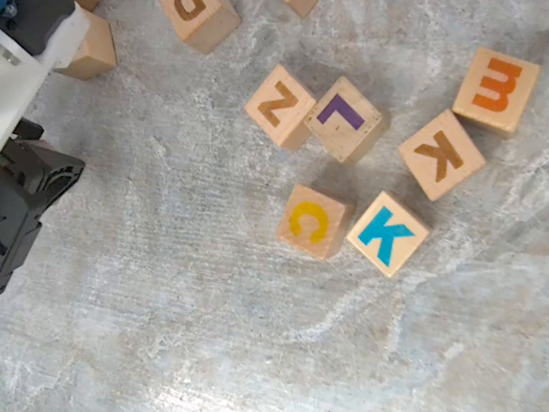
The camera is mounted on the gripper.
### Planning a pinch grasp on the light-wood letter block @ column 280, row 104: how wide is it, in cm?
about 3.5 cm

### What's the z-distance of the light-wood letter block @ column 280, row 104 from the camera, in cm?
about 28.2 cm

